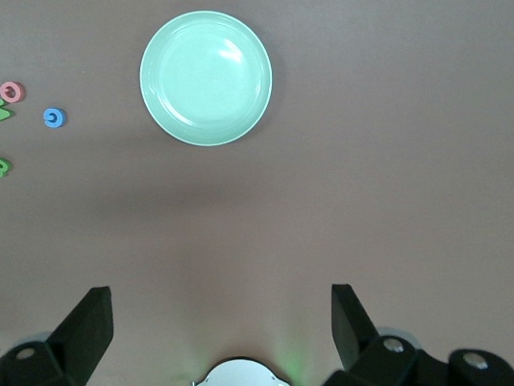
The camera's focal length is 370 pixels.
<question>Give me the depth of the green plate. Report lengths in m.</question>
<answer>0.573 meters</answer>
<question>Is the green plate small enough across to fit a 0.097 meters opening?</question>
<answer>No</answer>
